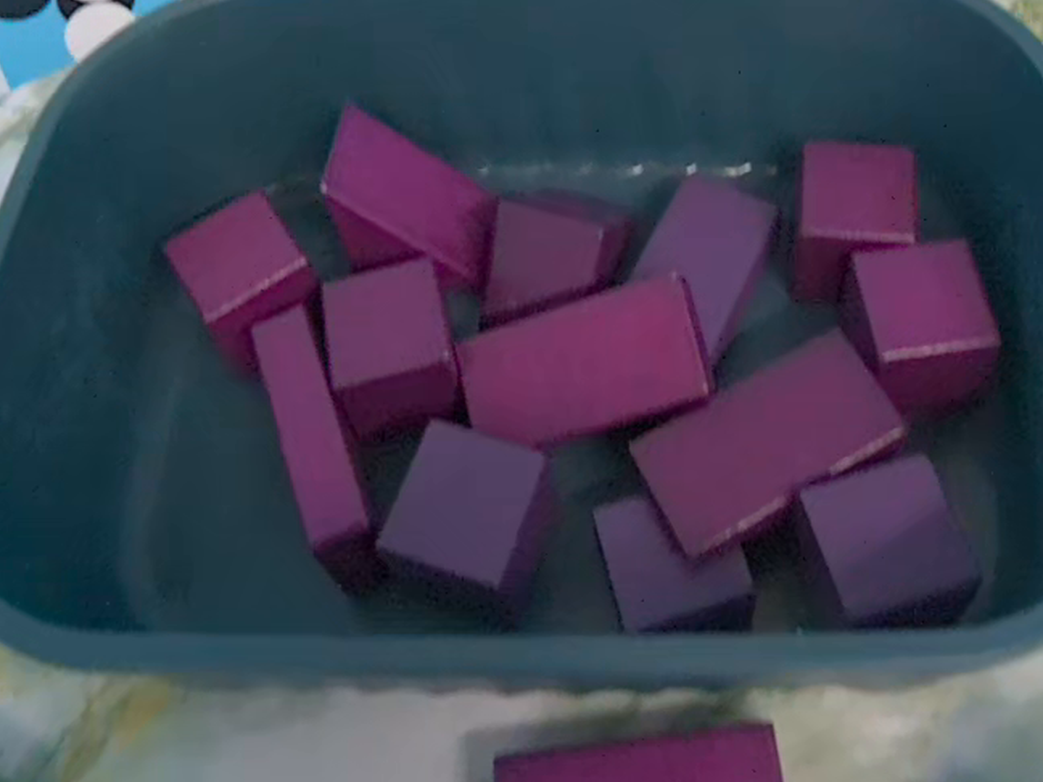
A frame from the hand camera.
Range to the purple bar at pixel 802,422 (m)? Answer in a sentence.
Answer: The distance from the camera to the purple bar at pixel 802,422 is 0.247 m.
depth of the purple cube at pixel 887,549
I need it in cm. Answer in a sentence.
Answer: Looking through the camera, the purple cube at pixel 887,549 is about 22.8 cm away.
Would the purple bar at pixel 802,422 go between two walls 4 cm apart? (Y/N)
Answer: Y
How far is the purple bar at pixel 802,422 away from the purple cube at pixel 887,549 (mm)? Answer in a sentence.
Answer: The purple bar at pixel 802,422 and the purple cube at pixel 887,549 sit about 33 mm from each other.
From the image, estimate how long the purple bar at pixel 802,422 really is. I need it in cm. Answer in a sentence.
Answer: From one end to the other, the purple bar at pixel 802,422 is roughly 5.7 cm.
